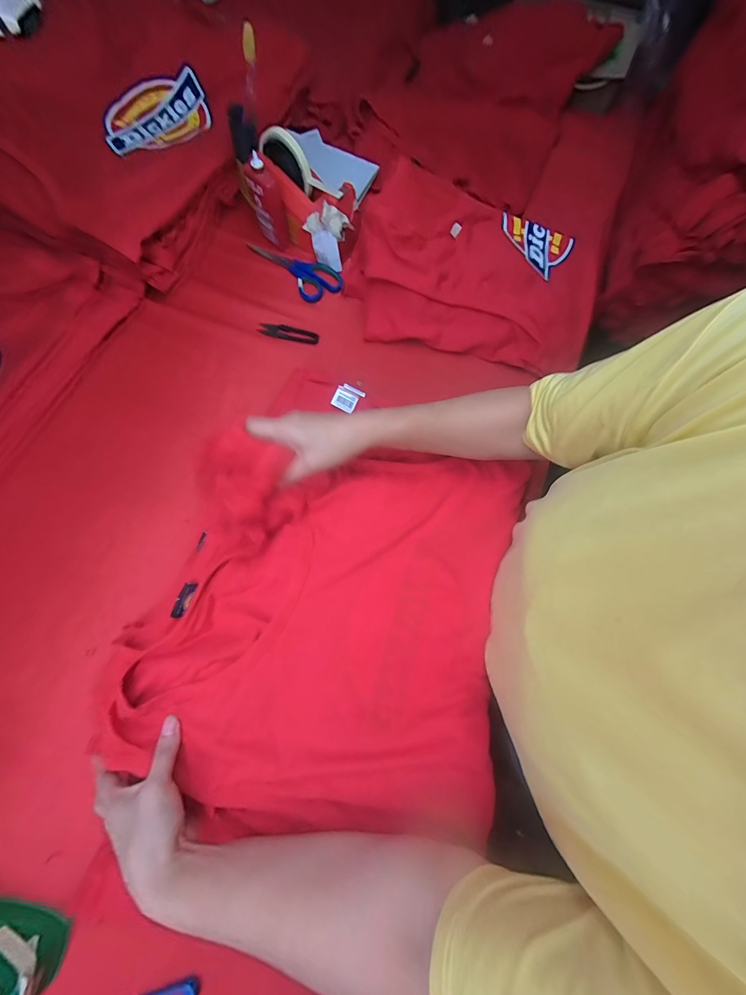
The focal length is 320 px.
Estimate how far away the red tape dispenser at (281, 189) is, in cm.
51.1
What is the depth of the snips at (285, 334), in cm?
51.2
